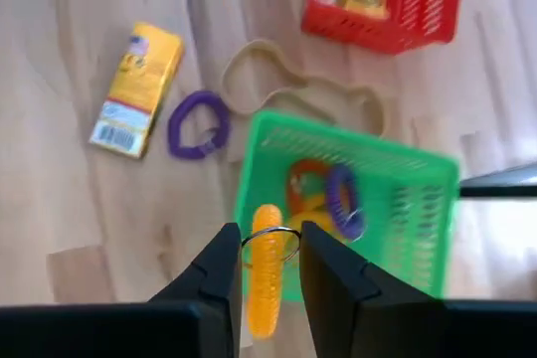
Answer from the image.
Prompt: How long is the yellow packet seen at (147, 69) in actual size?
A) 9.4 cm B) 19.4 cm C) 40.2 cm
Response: A)

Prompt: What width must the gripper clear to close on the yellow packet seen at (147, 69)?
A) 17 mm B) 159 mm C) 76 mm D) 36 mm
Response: D)

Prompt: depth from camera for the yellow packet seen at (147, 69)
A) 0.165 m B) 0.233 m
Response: B)

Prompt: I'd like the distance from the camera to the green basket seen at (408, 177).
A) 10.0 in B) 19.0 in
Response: A)

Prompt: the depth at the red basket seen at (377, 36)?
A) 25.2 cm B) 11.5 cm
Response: A)

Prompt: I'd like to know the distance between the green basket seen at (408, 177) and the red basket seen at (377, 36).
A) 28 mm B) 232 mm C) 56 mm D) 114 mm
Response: D)

